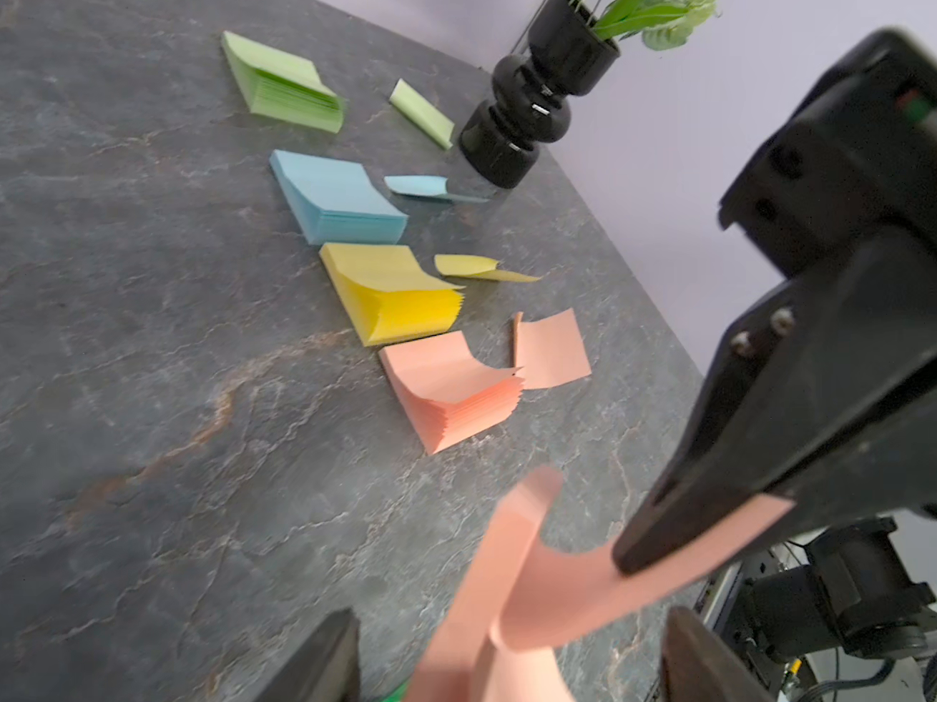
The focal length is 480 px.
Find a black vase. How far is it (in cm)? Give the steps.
Pixel: (568, 61)
Endpoints: (497, 63), (569, 119)
Size in the image = sqrt((569 - 497)^2 + (119 - 63)^2) = 91 px
True size ≈ 9.7 cm
Depth = focal length * true size / size in the image = 480 * 9.7 / 91 = 51.2 cm
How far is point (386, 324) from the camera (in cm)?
32.6
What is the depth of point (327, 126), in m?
0.43
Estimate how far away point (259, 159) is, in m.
0.36
